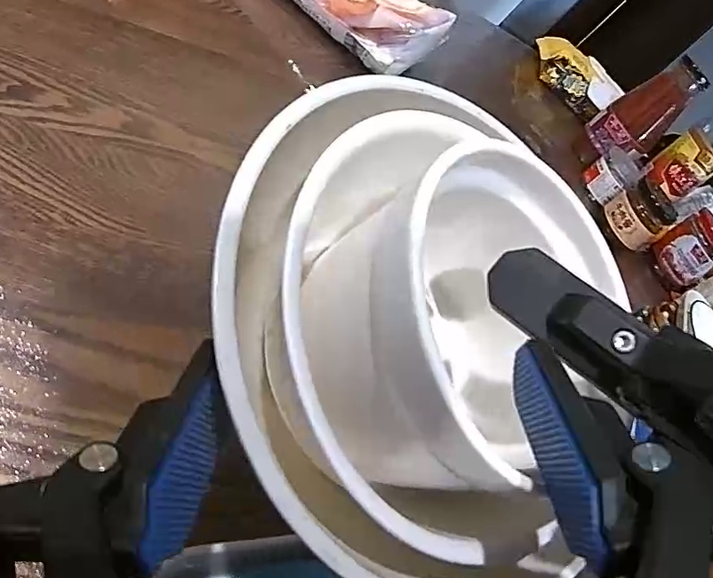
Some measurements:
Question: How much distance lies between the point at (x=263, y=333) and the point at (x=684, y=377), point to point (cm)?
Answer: 8.3 cm.

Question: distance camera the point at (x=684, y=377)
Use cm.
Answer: 8.3 cm.

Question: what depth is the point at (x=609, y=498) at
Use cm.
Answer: 7.3 cm.

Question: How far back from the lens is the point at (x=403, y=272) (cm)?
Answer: 10.2 cm.

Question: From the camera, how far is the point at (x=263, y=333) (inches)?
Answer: 4.5 in.

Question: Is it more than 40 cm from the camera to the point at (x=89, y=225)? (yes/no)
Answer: No.

